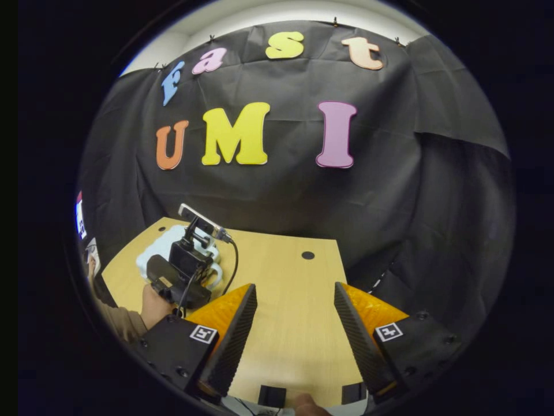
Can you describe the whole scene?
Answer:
A fisheye view looks past two black and orange gripper jaws at a light wooden table, with a black cloth hung behind it. Colourful letters on the cloth spell "Fast UMI". On the left, a hand is by a dark device with a cable and a pale object behind it.
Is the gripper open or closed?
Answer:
The gripper is open, with a wide gap between its two jaws.
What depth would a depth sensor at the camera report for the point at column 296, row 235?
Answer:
91.7 centimeters
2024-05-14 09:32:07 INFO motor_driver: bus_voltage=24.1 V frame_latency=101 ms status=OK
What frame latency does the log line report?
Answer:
The log line reports a frame latency of 101 ms.
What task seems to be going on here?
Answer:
Handling or showing a hand-held gripper device
